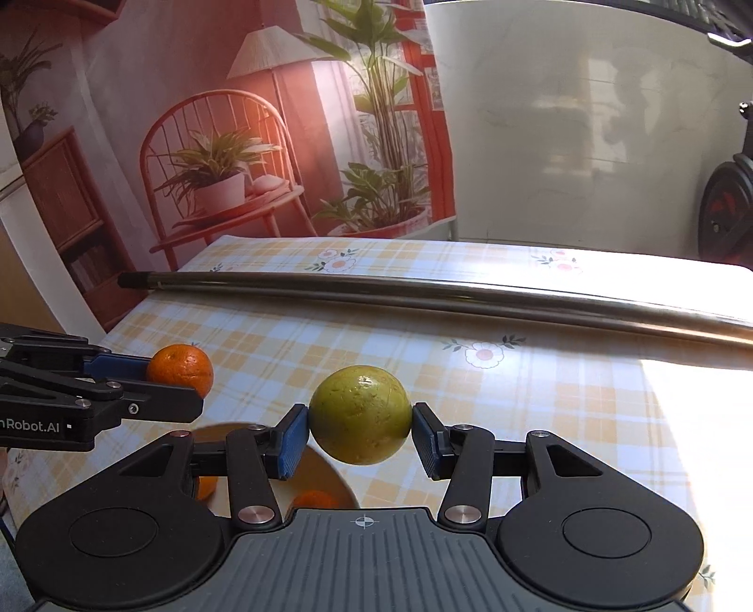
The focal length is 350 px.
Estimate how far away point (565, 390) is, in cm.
22.5
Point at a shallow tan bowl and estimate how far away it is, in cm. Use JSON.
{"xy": [315, 474], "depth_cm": 19.9}
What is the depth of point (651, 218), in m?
0.96
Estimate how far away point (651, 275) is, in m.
0.30
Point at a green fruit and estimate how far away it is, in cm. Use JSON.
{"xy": [359, 411], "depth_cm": 13.5}
